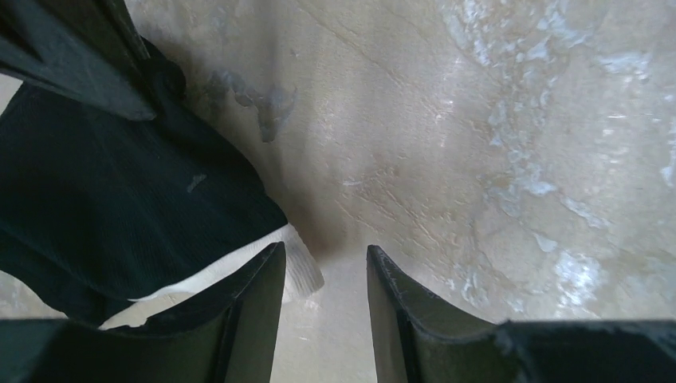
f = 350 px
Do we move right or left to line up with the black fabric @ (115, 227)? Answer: left
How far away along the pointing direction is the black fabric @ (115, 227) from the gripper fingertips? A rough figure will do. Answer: ~0.03m
